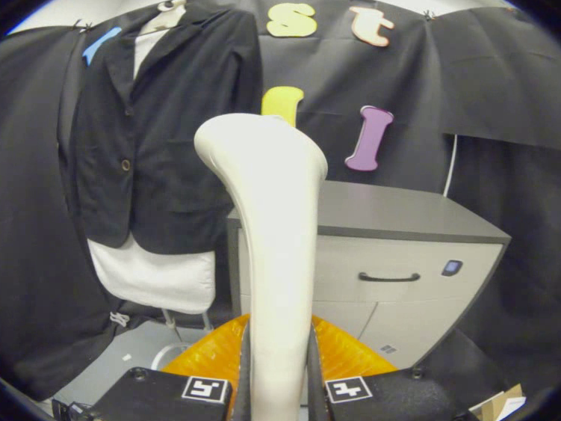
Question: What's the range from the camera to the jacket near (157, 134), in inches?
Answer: 16.7in

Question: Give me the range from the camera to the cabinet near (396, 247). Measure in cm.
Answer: 37.9cm

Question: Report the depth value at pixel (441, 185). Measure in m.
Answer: 0.896m

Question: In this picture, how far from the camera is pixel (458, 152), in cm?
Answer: 77.2cm

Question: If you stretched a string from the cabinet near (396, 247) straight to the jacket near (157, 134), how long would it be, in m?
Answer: 0.520m

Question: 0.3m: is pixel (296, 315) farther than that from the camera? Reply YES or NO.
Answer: NO

